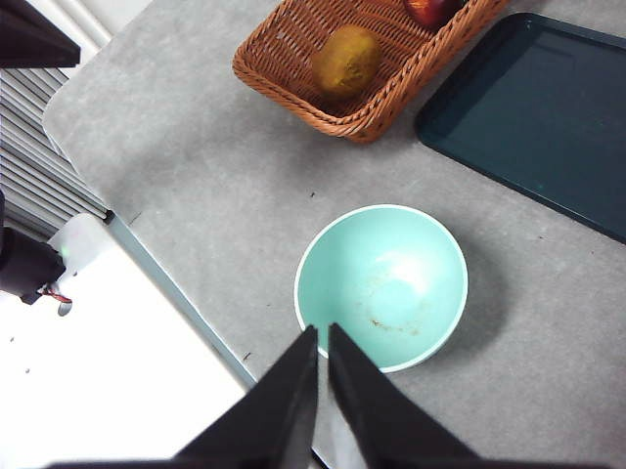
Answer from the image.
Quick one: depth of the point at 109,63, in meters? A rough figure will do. 0.66 meters or so.
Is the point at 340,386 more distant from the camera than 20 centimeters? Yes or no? no
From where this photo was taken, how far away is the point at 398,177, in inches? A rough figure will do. Roughly 16 inches.
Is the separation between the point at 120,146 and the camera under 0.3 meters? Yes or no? no
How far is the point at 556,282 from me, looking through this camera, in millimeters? Maybe 311 millimeters.
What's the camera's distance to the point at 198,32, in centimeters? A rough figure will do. I'd say 61 centimeters.
